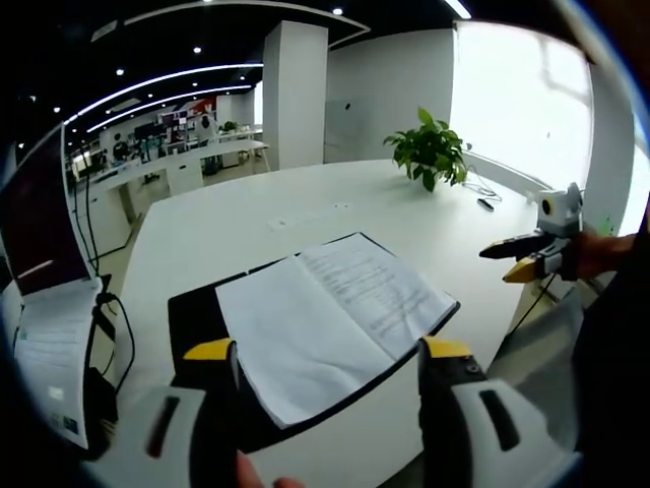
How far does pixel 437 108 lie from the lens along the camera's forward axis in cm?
191.6

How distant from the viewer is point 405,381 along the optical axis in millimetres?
239

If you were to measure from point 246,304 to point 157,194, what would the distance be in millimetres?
4253

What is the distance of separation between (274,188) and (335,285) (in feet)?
1.987

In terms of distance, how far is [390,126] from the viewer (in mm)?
2496

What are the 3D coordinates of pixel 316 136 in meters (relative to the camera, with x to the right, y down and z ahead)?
(-0.162, -1.567, 2.851)

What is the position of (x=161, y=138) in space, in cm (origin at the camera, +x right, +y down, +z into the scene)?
(-397.8, -253.0, 351.8)

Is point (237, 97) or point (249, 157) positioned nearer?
point (249, 157)

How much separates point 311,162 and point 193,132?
2835 millimetres

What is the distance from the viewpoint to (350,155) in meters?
3.267

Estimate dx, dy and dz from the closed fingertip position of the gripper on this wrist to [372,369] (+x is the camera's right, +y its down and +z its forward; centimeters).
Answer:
(5.8, 11.4, 13.7)

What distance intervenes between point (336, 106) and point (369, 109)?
736mm

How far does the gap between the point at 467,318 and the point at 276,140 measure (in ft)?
9.524

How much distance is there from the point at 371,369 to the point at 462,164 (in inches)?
36.68

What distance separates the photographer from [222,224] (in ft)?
1.950

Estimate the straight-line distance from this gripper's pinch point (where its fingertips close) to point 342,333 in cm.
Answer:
20.4

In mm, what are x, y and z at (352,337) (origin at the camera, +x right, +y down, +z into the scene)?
(38, 140, 299)

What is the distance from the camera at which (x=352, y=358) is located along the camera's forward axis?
26.8 centimetres

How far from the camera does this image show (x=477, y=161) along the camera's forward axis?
5.959ft

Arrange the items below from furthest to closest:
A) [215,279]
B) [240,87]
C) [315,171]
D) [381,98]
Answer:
[240,87], [381,98], [315,171], [215,279]

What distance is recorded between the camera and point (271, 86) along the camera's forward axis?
7.427 feet

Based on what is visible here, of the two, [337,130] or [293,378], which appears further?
[337,130]

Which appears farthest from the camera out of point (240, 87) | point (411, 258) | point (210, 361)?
point (240, 87)

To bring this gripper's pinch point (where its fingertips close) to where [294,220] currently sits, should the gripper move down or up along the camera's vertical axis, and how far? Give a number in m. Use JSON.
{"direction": "up", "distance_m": 0.129}

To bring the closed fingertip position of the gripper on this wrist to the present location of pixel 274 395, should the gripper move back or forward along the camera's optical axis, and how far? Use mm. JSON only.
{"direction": "forward", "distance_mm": 104}

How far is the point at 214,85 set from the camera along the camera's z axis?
4648mm

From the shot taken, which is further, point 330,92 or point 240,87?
point 240,87
